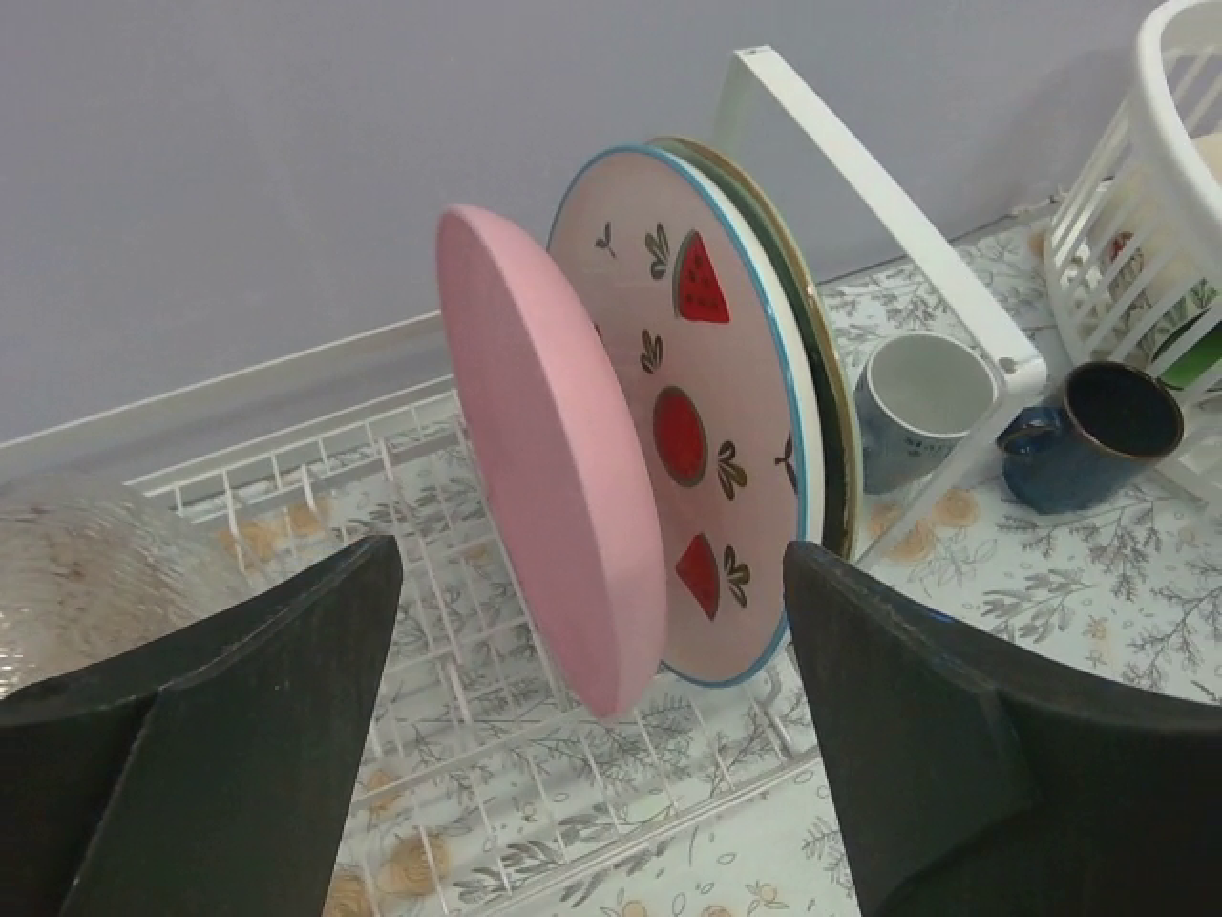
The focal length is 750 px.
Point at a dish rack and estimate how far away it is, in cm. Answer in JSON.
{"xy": [520, 801], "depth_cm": 36.8}
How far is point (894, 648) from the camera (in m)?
0.095
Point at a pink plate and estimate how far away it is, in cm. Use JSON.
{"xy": [548, 421], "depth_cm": 20.5}
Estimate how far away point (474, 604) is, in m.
0.417
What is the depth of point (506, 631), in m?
0.410
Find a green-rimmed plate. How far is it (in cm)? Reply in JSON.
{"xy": [842, 440], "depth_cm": 20.7}
